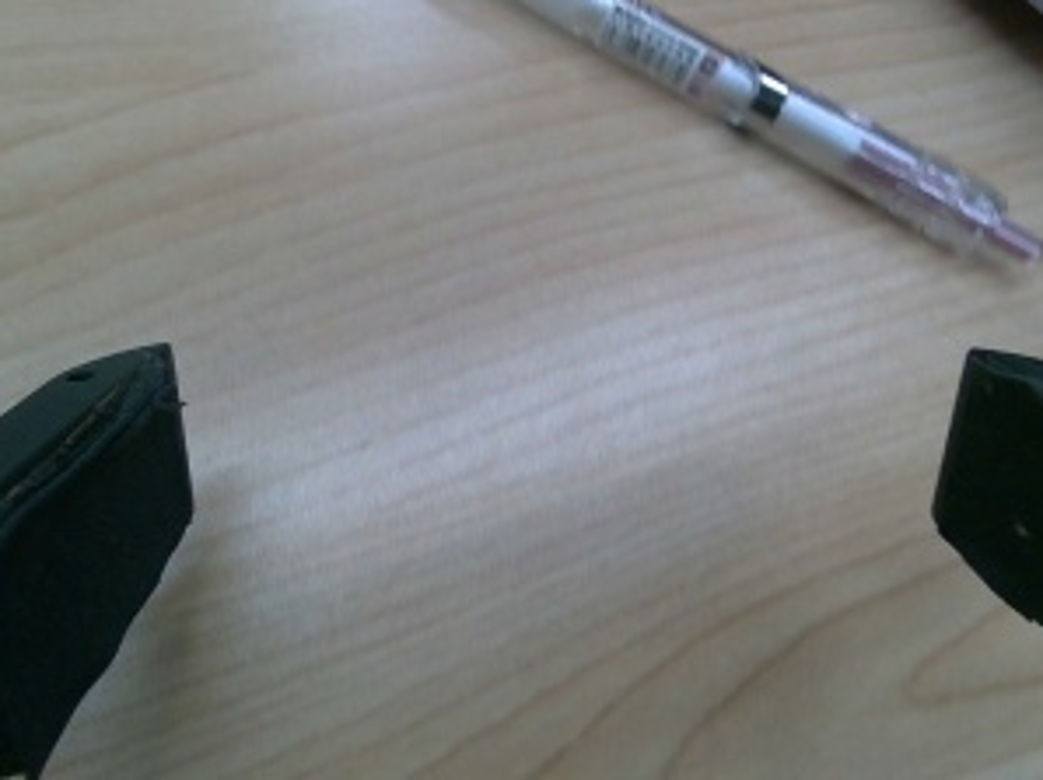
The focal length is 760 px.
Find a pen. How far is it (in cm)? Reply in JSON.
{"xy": [908, 180], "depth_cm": 13.8}
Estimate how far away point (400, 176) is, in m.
0.131
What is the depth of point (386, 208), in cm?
12.8
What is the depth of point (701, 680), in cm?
10.1
